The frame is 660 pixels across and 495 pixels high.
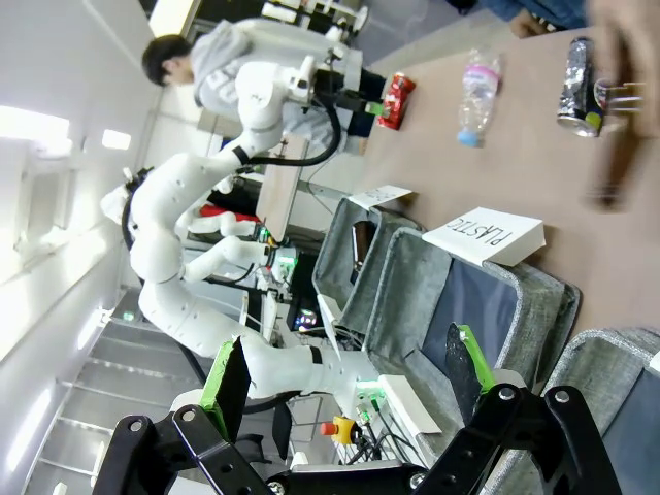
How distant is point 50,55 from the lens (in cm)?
184.5

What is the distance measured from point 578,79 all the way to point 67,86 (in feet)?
11.071

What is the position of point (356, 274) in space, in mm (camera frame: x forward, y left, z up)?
(869, -51, -48)

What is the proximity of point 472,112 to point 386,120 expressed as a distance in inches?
10.99

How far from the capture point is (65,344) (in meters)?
3.316

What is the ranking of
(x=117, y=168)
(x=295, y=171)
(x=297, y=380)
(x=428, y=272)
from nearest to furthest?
(x=428, y=272), (x=297, y=380), (x=295, y=171), (x=117, y=168)

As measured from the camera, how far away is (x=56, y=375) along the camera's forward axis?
119.40 inches

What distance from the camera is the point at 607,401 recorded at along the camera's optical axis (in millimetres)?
258

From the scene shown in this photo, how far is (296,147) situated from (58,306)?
9.888 feet

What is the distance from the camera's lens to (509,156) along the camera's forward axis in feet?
1.574

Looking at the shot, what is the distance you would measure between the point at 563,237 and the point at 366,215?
1.667 ft

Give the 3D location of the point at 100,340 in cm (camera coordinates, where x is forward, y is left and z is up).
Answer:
(440.9, 323.8, -120.3)

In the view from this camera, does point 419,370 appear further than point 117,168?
No

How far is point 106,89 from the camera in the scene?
124.32 inches

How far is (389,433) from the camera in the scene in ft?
2.457

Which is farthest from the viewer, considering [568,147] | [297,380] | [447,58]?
[297,380]

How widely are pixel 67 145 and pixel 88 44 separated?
916 millimetres

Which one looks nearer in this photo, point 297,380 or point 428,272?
point 428,272

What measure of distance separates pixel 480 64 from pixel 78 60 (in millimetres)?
3275

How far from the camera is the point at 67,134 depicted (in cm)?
258.9

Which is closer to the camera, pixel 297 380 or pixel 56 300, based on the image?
pixel 297 380

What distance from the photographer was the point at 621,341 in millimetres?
197

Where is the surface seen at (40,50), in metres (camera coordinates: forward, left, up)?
(1.692, 1.996, 1.388)
